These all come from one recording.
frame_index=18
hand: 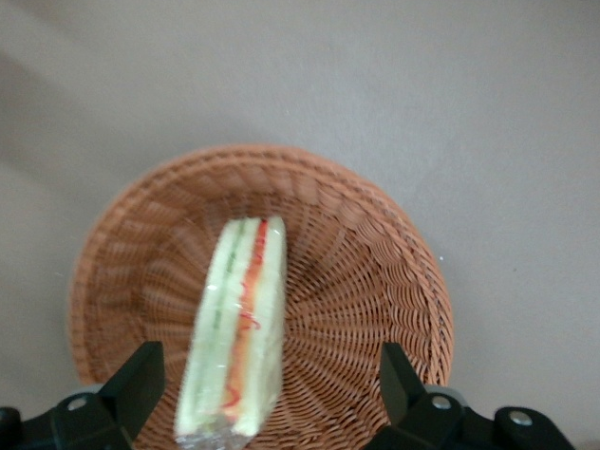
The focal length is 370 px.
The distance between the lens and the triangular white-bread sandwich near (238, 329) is 8.9 inches.
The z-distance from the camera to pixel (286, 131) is 12.0 inches.
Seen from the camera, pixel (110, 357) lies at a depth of 12.1 inches.
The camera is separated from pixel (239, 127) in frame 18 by 12.1 inches.
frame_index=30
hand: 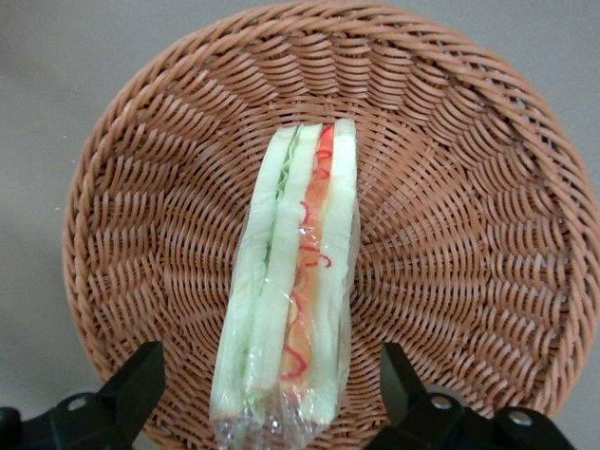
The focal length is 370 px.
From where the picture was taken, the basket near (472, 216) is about 8.7 inches away.
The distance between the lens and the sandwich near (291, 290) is 5.7 inches.
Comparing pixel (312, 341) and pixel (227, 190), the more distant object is pixel (227, 190).
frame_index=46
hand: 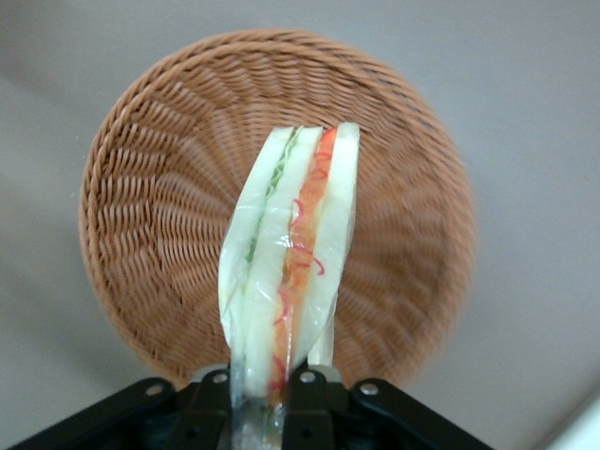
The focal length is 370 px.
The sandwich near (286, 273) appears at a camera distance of 5.3 inches.
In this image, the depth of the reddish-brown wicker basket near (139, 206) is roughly 12.4 inches.
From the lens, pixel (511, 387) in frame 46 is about 12.7 inches away.
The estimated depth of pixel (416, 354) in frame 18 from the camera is 11.1 inches.
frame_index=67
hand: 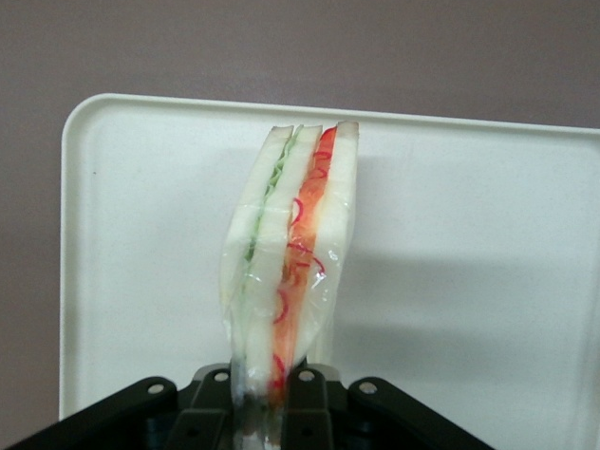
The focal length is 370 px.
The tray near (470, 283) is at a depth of 9.9 inches.
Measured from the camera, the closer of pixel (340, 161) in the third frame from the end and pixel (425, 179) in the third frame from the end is pixel (340, 161) in the third frame from the end.
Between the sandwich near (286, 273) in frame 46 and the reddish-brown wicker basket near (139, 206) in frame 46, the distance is 8.9 inches.
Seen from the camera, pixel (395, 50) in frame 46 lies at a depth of 11.2 inches.
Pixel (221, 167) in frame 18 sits 10.2 inches from the camera.
